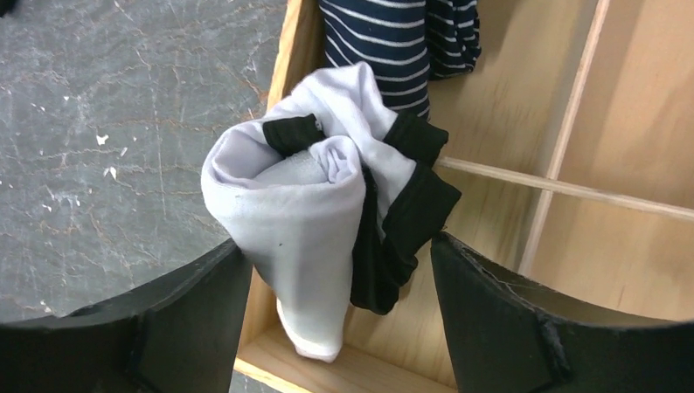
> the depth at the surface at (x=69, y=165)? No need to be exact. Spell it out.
Twenty-seven centimetres.
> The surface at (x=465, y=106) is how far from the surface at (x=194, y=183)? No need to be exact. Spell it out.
Seventeen centimetres.
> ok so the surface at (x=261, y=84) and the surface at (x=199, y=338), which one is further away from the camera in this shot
The surface at (x=261, y=84).
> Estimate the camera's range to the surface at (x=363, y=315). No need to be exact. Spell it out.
Twenty centimetres.
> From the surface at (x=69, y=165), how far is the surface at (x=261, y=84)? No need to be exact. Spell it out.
Seventeen centimetres.
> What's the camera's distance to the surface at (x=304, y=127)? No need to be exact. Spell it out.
Thirteen centimetres.
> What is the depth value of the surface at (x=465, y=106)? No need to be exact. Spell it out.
Eighteen centimetres.
